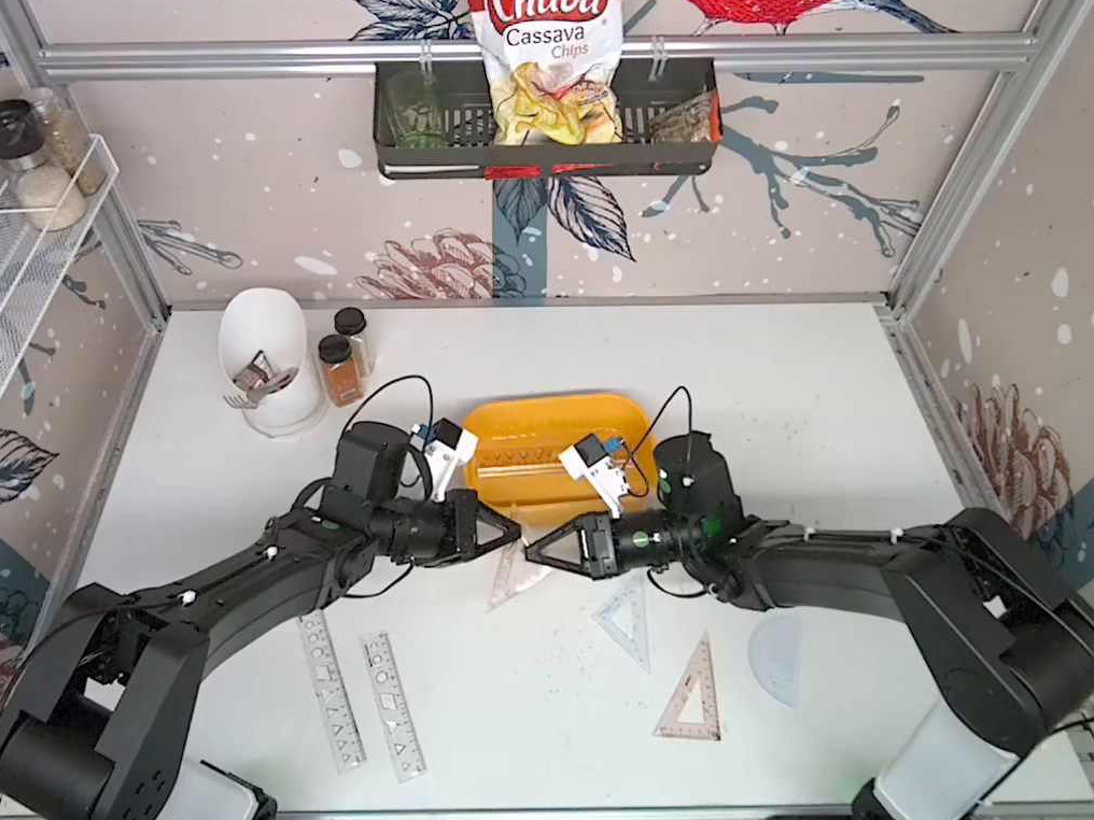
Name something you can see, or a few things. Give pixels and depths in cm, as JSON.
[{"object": "red Chuba cassava chips bag", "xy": [546, 3], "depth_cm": 82.0}, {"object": "black lid spice jar", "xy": [13, 128], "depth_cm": 78.5}, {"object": "glass jar on shelf", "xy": [68, 141], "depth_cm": 86.2}, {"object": "short clear stencil ruler", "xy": [401, 736], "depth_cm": 82.4}]
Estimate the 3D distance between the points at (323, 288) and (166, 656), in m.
0.868
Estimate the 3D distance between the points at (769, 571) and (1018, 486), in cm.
57.0
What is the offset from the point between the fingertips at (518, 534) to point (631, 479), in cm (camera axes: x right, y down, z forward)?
11.8, -6.1, -1.5
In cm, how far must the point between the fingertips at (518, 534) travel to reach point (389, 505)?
15.9
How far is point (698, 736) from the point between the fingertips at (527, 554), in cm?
26.1
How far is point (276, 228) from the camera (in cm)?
118.0
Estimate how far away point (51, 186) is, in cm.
84.6
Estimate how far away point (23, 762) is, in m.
0.441
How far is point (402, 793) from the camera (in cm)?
80.5
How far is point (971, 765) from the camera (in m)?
0.541
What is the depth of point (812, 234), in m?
1.211
